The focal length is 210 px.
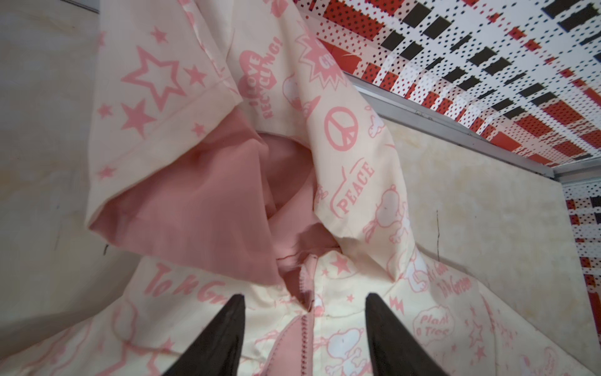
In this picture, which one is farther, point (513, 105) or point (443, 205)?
point (513, 105)

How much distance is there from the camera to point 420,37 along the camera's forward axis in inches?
9.66

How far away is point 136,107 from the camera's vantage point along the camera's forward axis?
98 mm

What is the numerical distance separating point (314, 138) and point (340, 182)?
0.037 m

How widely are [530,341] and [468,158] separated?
0.767 ft

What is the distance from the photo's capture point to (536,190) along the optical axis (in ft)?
1.217

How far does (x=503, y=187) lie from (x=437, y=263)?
207mm

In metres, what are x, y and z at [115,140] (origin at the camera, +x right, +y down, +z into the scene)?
(-0.087, -0.020, 0.097)

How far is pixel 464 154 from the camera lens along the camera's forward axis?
0.314 metres

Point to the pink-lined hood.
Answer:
(201, 208)

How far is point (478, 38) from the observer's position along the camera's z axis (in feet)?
0.787

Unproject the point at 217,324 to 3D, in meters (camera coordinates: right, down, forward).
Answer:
(-0.031, 0.046, 0.075)

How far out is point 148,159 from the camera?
3.97 inches

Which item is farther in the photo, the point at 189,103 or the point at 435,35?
the point at 435,35

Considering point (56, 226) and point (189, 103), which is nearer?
point (189, 103)

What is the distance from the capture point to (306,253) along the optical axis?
0.169m

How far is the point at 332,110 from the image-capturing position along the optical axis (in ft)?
0.512

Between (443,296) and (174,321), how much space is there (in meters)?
0.235
